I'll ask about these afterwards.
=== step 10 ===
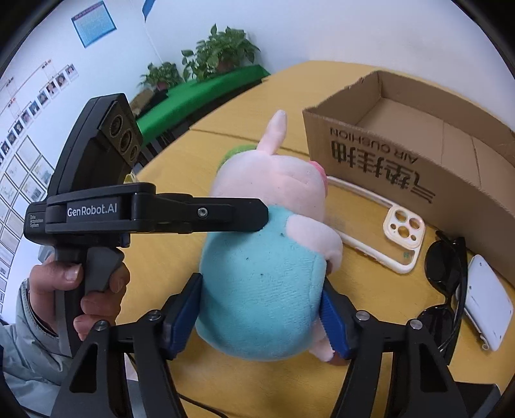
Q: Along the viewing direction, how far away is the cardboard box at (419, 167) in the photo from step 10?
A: It's about 14.9 centimeters away.
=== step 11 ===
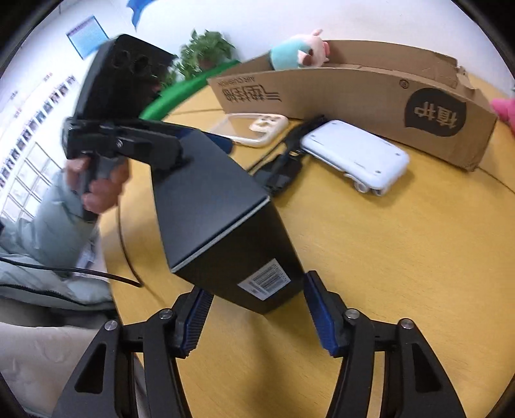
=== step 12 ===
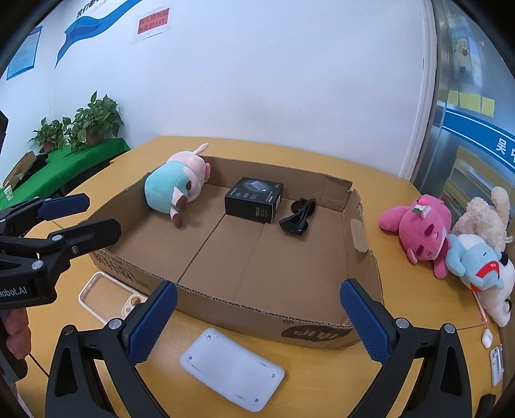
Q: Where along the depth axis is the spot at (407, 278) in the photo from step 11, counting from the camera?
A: 11.6 centimeters, roughly.
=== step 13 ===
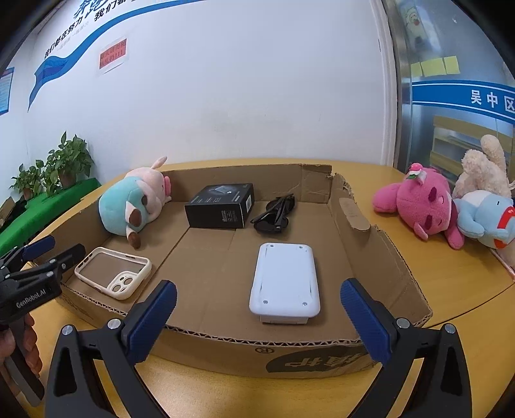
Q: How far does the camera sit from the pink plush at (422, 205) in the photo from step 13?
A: The depth is 25.4 centimeters.
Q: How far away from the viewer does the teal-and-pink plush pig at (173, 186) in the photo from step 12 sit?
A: Depth: 33.9 centimeters.
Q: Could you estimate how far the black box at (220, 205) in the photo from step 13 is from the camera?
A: It's roughly 30.3 centimeters from the lens.
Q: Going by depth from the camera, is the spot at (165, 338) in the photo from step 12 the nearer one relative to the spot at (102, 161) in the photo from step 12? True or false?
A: true
